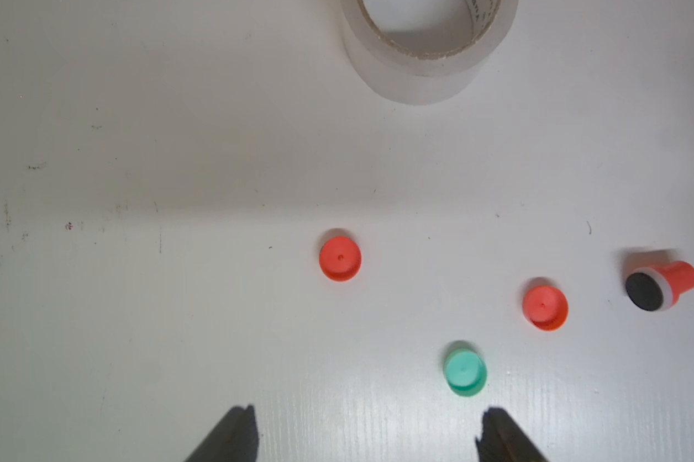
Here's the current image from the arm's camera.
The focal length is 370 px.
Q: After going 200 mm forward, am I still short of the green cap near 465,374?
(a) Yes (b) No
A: b
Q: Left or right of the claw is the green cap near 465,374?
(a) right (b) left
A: a
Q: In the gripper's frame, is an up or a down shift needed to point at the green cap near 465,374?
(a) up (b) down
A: b
